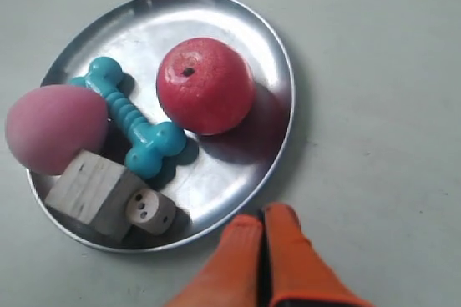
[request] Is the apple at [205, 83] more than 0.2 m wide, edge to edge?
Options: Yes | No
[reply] No
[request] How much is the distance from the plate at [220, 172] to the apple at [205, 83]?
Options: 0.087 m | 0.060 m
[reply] 0.087 m
